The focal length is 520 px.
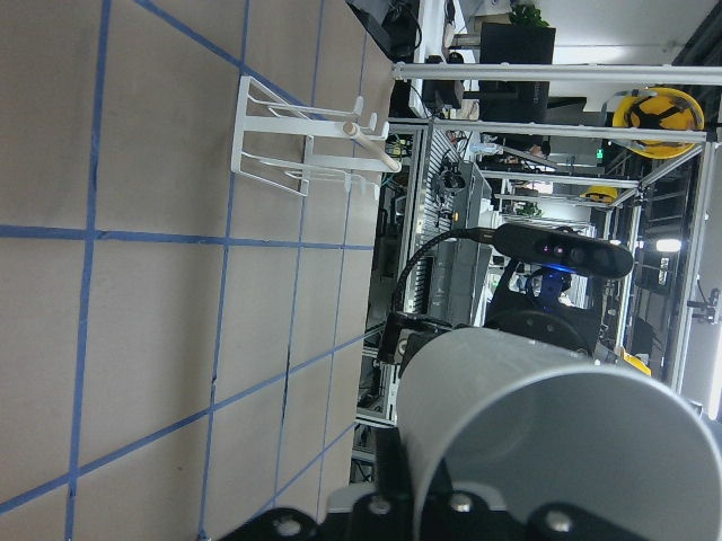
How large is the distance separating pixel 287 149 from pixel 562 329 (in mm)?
642

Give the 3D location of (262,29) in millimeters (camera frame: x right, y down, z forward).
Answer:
(-145, -346, 745)

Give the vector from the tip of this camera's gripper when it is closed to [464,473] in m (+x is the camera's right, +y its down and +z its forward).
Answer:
(0.027, 0.022, 0.046)

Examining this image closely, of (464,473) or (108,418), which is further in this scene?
(108,418)

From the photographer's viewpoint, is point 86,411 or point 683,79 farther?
point 683,79

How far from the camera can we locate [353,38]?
1079 millimetres

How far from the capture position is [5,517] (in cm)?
45.4

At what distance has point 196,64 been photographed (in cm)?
62.1

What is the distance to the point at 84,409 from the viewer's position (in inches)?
20.65

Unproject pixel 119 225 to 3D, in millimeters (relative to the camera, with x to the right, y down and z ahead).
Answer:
(-252, -48, 538)

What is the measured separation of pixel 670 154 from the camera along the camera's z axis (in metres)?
1.786

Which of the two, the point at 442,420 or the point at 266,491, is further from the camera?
the point at 266,491

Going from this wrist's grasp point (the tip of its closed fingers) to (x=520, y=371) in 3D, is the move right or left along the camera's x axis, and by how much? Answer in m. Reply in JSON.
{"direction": "right", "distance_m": 0.027}

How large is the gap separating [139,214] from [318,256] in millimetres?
514

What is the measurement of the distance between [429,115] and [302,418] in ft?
4.526

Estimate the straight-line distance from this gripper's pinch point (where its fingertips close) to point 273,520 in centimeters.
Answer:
6.3

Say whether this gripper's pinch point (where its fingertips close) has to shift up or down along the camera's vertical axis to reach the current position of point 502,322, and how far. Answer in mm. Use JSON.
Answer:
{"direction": "up", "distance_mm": 26}

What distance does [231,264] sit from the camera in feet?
2.463

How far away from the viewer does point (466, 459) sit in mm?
211

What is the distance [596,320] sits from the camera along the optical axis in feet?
1.178

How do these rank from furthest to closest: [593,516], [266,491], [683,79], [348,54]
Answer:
[683,79], [348,54], [266,491], [593,516]

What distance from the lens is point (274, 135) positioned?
82.0cm

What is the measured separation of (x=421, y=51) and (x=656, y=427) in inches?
69.29

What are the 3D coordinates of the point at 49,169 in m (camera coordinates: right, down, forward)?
(-0.273, -0.089, 0.453)

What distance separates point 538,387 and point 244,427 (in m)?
0.729

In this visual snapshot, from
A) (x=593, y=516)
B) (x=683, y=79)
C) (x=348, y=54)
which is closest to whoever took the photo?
(x=593, y=516)

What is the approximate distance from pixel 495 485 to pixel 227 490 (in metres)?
0.717
